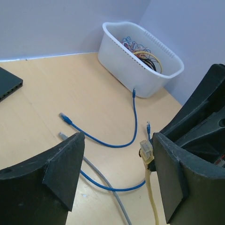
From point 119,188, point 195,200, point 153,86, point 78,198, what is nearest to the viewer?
point 195,200

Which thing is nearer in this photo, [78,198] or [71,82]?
[78,198]

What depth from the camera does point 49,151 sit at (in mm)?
104

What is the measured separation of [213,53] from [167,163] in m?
0.783

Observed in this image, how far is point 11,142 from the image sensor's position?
1.426 ft

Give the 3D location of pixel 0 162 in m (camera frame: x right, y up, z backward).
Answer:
(-0.236, -0.106, -0.399)

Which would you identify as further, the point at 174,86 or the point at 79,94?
the point at 174,86

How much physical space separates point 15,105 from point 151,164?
0.451m

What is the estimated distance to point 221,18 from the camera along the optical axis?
66.8 centimetres

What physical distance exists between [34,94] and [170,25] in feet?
2.123

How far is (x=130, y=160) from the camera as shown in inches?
20.91

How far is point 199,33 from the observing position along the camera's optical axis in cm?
73.5

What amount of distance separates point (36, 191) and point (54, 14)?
0.640m

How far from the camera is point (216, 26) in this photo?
688mm

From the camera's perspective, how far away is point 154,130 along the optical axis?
660mm

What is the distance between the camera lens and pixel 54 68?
662 millimetres

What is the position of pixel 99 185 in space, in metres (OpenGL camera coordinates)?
(-0.032, -0.175, -0.444)
